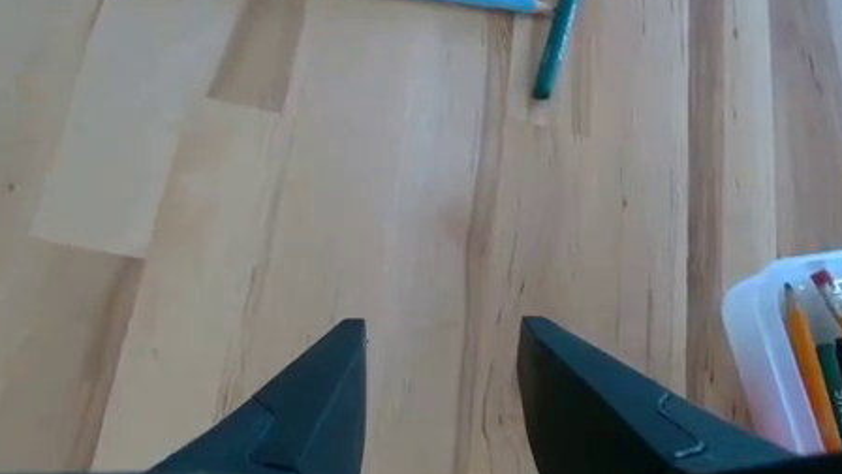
- Figure out the distance from the fingertips to the yellow pencil at 797,320. Give it in cm.
= 21.9
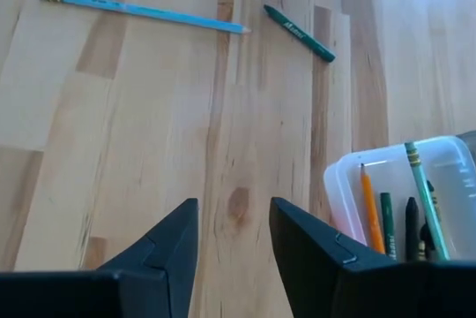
- Figure out the distance from the fingertips to the blue pencil at 200,20. Give it in cm.
= 21.2
